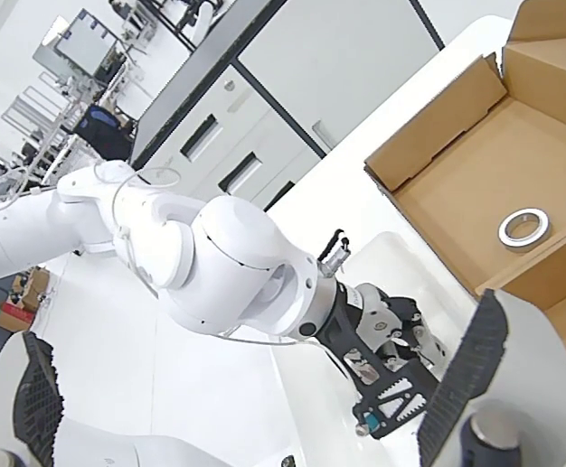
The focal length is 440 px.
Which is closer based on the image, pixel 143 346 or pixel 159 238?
pixel 159 238

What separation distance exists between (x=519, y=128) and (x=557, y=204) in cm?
14.9

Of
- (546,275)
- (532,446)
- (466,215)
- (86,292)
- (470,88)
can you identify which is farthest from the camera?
(86,292)

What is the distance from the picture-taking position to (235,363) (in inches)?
80.49

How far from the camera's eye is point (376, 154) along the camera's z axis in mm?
661

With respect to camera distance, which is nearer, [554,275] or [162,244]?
[162,244]

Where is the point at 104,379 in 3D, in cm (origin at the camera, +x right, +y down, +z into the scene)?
(-139.0, 109.6, 306.4)

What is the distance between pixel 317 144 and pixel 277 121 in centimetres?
12.5

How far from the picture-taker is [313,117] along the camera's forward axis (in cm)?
111.0

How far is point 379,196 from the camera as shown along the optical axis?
2.338 feet

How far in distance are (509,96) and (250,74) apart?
1.862 feet

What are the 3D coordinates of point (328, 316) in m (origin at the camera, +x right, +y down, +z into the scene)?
(0.032, 0.071, 0.363)

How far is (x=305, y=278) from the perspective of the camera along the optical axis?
35.0 centimetres

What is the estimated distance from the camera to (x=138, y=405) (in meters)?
2.52

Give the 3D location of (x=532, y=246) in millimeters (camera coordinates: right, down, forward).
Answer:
(259, 13, 466)

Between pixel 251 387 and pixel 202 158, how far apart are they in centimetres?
115.4

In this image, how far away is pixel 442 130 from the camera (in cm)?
65.3

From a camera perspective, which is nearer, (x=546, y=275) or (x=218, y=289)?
(x=218, y=289)

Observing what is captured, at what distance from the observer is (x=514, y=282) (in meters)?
0.39

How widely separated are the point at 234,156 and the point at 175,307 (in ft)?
2.61

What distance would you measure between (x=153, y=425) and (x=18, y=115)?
4714 millimetres

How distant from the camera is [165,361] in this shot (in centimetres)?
256.5

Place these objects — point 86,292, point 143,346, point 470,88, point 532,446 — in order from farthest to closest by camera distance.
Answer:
point 86,292 > point 143,346 > point 470,88 > point 532,446
